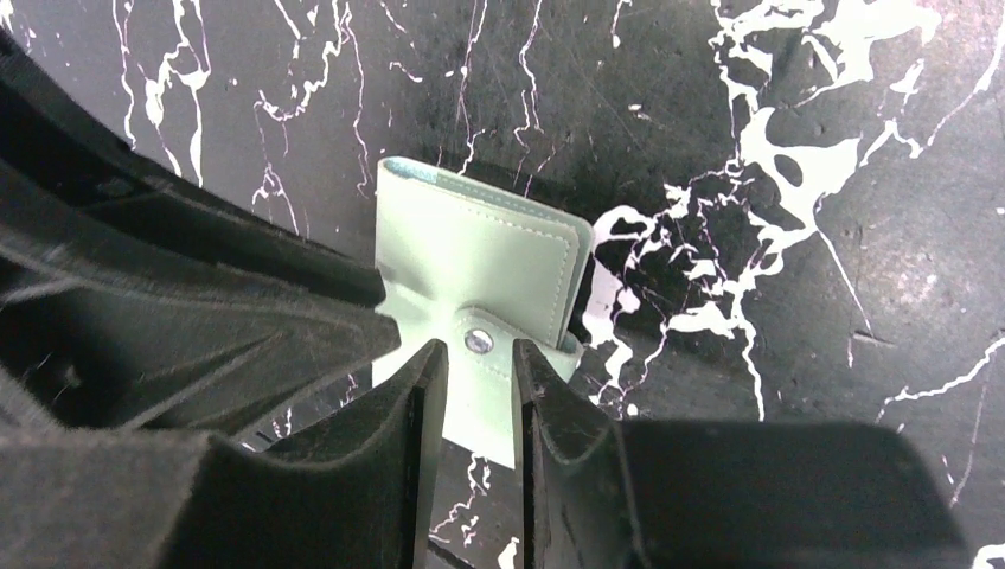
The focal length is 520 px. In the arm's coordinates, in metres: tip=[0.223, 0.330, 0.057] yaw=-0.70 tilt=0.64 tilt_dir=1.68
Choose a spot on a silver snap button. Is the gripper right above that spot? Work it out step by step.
Silver snap button: pixel (479, 343)
Going straight down, the gripper lands at: (514, 314)
Gap right in the image ~ -0.012 m
Gap up in the image ~ -0.012 m
Image right, in the arm's axes = (cos(yaw), sin(yaw)) = (cos(-0.70), sin(-0.70)) = (0.765, -0.644)
Image up, in the arm's axes = (-sin(yaw), cos(yaw)) = (0.644, 0.765)
Move = gap right * image right + gap up * image up = -0.012 * (0.765, -0.644) + (-0.012) * (0.644, 0.765) = (-0.017, -0.001) m
New position = tip + move = (0.223, 0.330) + (-0.017, -0.001) = (0.206, 0.329) m
Distance to move = sqrt((-0.017)**2 + (-0.001)**2) = 0.017 m
Lined up (within 0.02 m)? 0.017 < 0.02, so yes
